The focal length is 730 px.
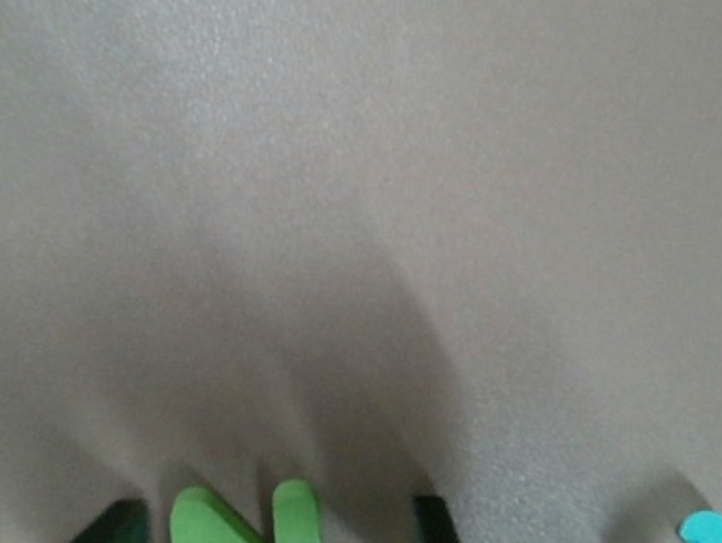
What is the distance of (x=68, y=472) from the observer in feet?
0.47

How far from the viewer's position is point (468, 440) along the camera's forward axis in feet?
0.51

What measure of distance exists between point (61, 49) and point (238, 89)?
35 mm

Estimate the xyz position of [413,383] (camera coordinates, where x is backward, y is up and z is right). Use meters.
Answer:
(-0.151, -0.023, 0.011)

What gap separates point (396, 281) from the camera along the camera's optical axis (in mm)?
149

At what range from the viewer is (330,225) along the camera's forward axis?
0.479 ft

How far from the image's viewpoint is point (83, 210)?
140 mm

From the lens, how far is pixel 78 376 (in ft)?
0.47

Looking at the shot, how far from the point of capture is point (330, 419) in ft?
0.49

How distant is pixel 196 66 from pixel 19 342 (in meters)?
0.06

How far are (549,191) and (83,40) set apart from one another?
96 millimetres

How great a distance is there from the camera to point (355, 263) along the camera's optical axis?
0.15m

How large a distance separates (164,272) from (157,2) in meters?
0.05

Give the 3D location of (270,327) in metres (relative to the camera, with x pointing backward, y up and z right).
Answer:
(-0.147, -0.011, -0.018)

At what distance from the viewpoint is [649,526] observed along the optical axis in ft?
0.53

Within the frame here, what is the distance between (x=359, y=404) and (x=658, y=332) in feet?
0.21

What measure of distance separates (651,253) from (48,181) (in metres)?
0.12

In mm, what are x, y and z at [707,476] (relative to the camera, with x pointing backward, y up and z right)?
(-161, -44, 75)
